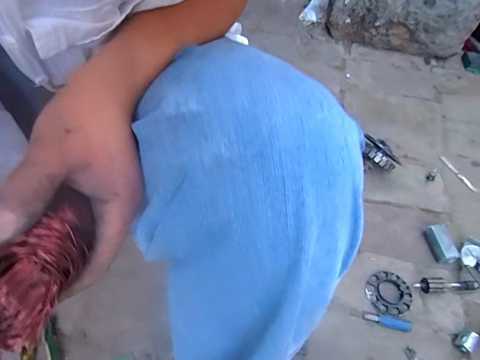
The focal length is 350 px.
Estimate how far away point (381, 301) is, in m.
0.59
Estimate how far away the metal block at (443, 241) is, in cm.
63.6
